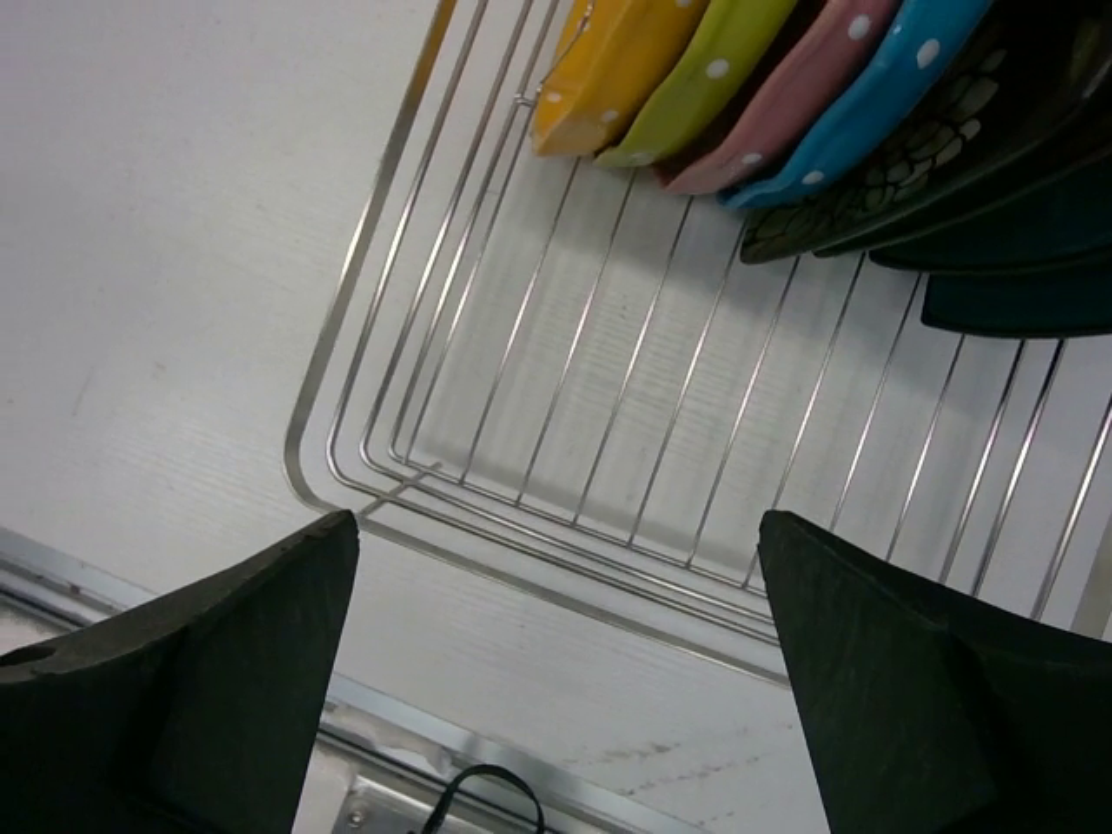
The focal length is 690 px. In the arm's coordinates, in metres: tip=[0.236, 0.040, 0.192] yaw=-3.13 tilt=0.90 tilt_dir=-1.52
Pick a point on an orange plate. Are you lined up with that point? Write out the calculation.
Orange plate: pixel (608, 61)
Going straight down, the gripper lands at: (579, 490)
Error right in the image ≈ 0.015 m
Error up in the image ≈ 0.153 m
Image right, in the arm's axes = (cos(yaw), sin(yaw)) = (cos(-3.13), sin(-3.13)) = (-1.000, -0.012)
Image up, in the arm's axes = (-sin(yaw), cos(yaw)) = (0.012, -1.000)
Move = error right · image right + error up · image up = 0.015 · (-1.000, -0.012) + 0.153 · (0.012, -1.000) = (-0.013, -0.153) m
Goal = tip + move = (0.236, 0.040) + (-0.013, -0.153) = (0.223, -0.113) m
Distance to move = √((-0.013)² + (-0.153)²) = 0.154 m
Lined up (within 0.02 m)? 0.154 ≥ 0.02, so no
